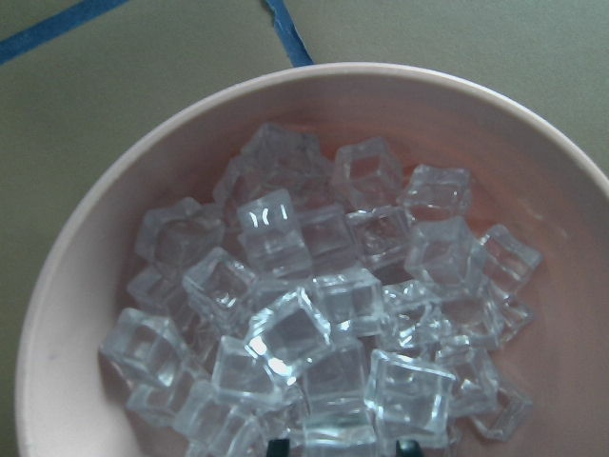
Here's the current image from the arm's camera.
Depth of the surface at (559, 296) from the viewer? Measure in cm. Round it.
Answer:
~17 cm
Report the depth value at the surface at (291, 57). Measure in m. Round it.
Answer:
~0.22 m
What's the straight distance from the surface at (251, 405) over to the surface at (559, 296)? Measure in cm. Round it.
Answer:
~13 cm
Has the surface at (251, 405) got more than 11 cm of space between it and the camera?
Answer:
yes
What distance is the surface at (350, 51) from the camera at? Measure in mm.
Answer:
~226 mm
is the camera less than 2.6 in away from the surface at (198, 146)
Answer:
no
